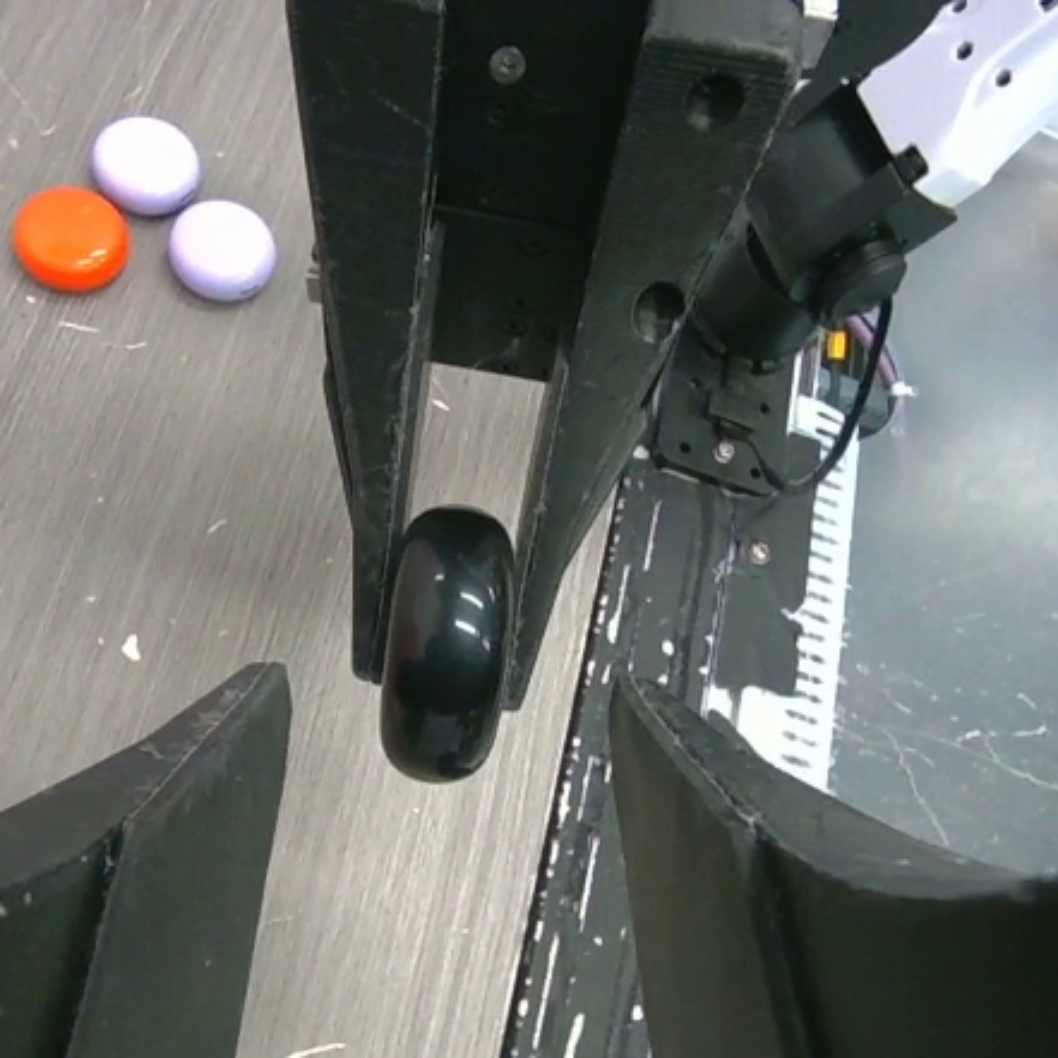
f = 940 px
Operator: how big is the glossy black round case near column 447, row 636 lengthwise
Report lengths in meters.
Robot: 0.048m.
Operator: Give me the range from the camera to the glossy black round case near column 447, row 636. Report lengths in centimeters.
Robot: 15.8cm.
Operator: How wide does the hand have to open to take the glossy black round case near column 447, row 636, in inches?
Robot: 0.8in.
